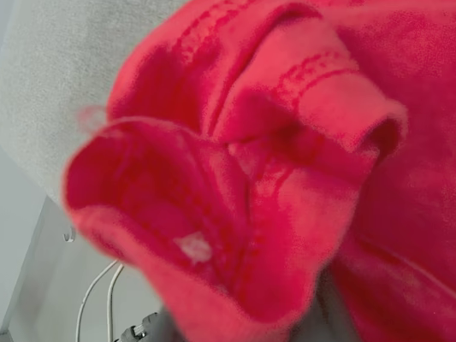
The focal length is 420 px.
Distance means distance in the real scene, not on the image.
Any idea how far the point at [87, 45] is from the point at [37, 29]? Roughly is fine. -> 133mm or so.
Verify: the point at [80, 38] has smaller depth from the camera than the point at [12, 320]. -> yes
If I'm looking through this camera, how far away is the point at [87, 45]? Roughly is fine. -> 349mm.
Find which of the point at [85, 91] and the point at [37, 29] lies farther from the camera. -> The farther one is the point at [37, 29].
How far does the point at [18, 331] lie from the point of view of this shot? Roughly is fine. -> That's 1127mm.
